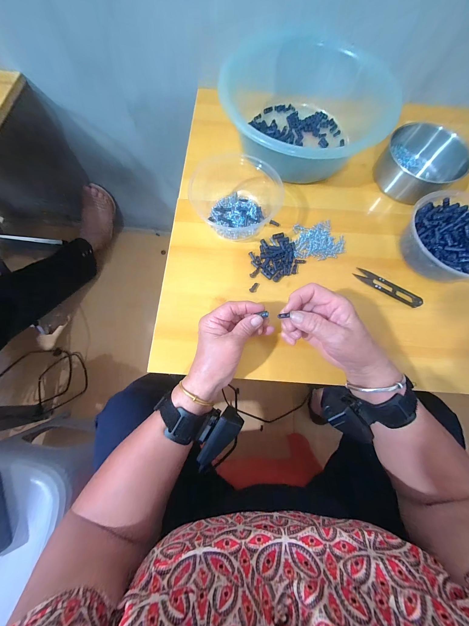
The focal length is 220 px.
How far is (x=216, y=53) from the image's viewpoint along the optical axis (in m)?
0.408

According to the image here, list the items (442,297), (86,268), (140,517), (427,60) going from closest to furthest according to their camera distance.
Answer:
(140,517) < (442,297) < (427,60) < (86,268)

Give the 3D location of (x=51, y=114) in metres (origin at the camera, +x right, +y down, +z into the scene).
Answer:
(-0.447, -0.483, 0.526)

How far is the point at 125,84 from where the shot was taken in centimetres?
46.8

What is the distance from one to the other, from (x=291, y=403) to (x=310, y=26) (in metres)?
0.868

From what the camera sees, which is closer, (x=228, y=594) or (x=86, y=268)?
(x=228, y=594)

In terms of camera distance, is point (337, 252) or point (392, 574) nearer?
point (392, 574)

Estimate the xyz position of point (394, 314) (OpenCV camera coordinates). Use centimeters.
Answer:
(23.5, 0.2, 31.6)

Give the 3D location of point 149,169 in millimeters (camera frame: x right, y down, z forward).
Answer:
(-251, -422, 638)

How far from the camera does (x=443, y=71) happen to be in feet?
1.292

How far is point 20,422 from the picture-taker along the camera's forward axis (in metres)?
0.556

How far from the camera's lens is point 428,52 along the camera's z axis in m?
0.370

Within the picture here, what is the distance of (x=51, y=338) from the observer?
76.1 cm

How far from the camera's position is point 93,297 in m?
0.811

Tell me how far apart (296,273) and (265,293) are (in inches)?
2.37

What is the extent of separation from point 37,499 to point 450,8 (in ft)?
3.452

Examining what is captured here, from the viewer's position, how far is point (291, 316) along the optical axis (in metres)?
0.234

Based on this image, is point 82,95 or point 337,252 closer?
point 337,252

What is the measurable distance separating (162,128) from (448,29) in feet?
1.825

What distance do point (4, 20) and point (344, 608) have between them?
0.912 m

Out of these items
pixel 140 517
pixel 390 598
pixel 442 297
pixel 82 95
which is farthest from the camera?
pixel 82 95

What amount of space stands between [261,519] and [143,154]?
802mm

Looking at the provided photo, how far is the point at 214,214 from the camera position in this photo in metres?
0.355
